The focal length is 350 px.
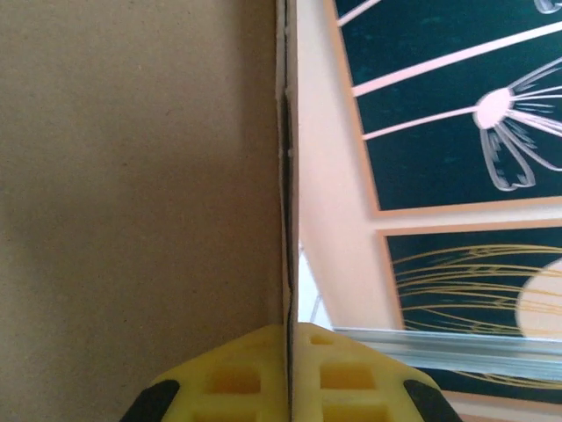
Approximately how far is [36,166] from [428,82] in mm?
356

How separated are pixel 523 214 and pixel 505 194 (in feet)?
0.116

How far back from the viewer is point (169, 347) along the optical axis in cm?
12.6

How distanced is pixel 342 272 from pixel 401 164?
21.0cm

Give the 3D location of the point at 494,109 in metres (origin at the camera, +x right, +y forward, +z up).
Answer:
(0.219, 0.351, 0.107)

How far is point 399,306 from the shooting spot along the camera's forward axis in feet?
1.843

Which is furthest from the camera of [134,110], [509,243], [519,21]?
[509,243]

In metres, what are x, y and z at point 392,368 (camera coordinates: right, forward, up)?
(0.021, 0.066, -0.030)

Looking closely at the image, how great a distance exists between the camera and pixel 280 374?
0.215ft

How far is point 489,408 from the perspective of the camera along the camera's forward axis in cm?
49.5

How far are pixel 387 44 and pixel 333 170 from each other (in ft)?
0.518

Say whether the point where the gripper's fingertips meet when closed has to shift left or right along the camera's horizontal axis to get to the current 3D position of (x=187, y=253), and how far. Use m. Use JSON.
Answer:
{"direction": "left", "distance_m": 0.035}

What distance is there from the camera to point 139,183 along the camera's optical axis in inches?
4.64

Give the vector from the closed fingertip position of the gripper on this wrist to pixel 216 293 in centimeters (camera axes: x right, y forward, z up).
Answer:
(-2.5, 3.0, 0.7)

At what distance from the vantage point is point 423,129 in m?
0.385

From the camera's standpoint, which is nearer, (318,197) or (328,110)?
(328,110)

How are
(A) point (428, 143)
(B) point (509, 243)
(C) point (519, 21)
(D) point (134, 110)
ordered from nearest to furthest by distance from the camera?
(D) point (134, 110)
(C) point (519, 21)
(A) point (428, 143)
(B) point (509, 243)

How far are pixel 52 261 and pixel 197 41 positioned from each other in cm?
9.1

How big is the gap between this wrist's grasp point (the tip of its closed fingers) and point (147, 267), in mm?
59

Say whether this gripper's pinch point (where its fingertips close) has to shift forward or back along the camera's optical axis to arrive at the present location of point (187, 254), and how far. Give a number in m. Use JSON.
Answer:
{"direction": "forward", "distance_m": 0.028}

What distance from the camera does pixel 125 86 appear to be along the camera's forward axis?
11.4 cm

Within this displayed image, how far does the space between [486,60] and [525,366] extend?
0.444 metres

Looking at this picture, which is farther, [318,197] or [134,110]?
[318,197]

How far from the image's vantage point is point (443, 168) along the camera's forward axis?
40.5cm

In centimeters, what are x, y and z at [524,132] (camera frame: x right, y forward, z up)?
(25.3, 35.5, 8.5)

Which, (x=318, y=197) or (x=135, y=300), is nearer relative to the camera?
(x=135, y=300)

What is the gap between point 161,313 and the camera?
0.407ft
